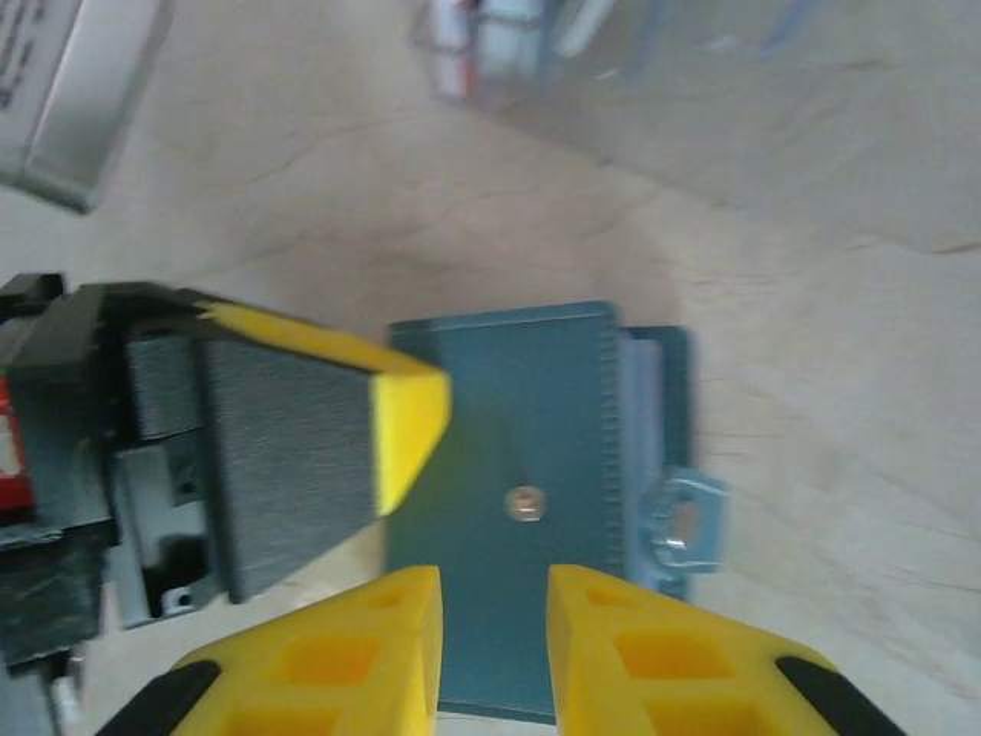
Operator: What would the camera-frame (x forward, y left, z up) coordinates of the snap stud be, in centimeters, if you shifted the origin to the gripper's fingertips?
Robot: 6.3, -0.9, 0.1
